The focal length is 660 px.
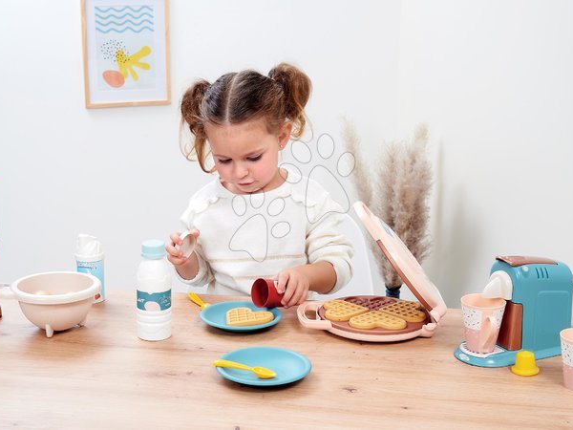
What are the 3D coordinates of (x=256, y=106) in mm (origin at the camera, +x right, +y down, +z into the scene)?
(-66, -238, 1453)

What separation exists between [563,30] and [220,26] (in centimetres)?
163

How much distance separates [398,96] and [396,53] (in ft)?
0.59

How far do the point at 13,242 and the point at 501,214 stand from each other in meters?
2.23

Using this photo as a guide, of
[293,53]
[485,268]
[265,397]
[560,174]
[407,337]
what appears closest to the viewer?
[265,397]

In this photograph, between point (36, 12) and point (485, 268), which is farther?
point (36, 12)

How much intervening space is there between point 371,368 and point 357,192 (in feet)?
4.15

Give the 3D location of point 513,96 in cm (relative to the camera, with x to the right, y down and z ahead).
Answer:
(62, -32, 180)

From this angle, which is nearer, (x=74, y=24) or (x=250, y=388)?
(x=250, y=388)

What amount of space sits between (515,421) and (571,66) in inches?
36.6

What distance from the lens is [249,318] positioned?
127 centimetres

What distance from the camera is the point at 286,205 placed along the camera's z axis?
1.68m

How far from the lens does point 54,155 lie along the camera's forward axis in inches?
118

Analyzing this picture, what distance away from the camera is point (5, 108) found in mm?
2991

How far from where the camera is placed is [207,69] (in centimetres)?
287

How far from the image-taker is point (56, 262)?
3085 mm

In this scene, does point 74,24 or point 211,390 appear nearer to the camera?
point 211,390

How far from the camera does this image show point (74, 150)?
2982 mm

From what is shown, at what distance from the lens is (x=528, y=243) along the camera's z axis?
5.67ft

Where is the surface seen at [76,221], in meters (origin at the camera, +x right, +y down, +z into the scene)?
(-0.96, 0.03, 3.04)

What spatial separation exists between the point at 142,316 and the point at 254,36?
1875 millimetres

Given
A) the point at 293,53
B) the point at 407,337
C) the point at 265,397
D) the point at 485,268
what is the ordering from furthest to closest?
the point at 293,53
the point at 485,268
the point at 407,337
the point at 265,397

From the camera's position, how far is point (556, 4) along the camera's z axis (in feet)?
5.23
